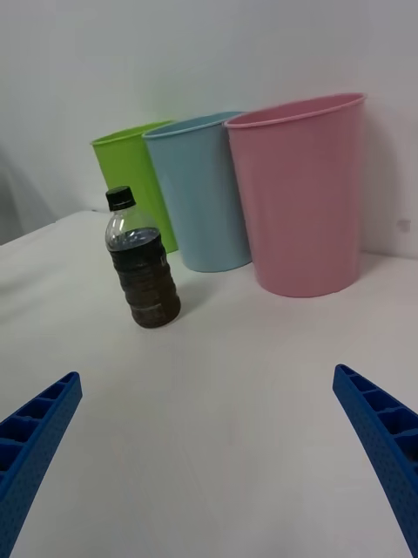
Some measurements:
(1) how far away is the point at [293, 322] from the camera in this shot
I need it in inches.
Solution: about 16.3 in
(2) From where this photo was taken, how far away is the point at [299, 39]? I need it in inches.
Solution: about 17.4 in
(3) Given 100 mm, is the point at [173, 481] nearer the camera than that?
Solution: no
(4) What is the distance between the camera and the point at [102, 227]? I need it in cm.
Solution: about 89.6 cm
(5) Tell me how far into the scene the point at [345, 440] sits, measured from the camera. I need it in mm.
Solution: about 273 mm
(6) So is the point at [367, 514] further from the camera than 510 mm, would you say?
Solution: no
